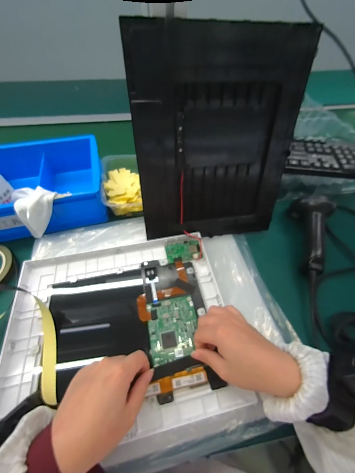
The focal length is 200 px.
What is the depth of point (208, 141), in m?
0.297
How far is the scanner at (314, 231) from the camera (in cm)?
36.3
